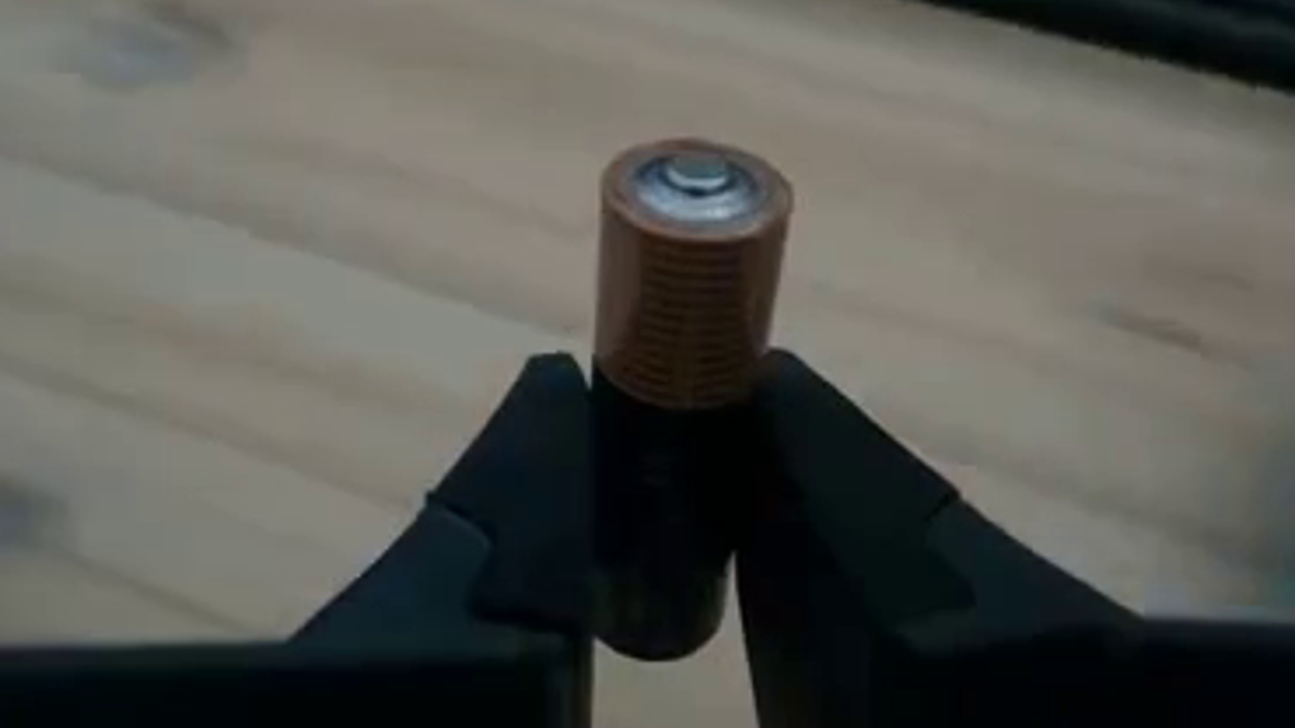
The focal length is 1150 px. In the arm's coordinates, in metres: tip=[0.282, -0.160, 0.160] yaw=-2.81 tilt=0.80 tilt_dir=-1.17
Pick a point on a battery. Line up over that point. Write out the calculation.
Battery: pixel (694, 271)
Where the gripper would land: (648, 398)
Gap right in the picture ≈ 0.004 m
Gap up in the picture ≈ 0.002 m
Picture right, in the arm's axes = (cos(yaw), sin(yaw)) = (cos(-2.81), sin(-2.81)) = (-0.946, -0.326)
Picture up, in the arm's axes = (-sin(yaw), cos(yaw)) = (0.326, -0.946)
Move = gap right × picture right + gap up × picture up = 0.004 × (-0.946, -0.326) + 0.002 × (0.326, -0.946) = (-0.003, -0.003) m
New position = tip + move = (0.282, -0.160) + (-0.003, -0.003) = (0.279, -0.163) m
Distance to move = √((-0.003)² + (-0.003)²) = 0.004 m
Lined up before the move (within 0.02 m)? 0.004 < 0.02, so yes
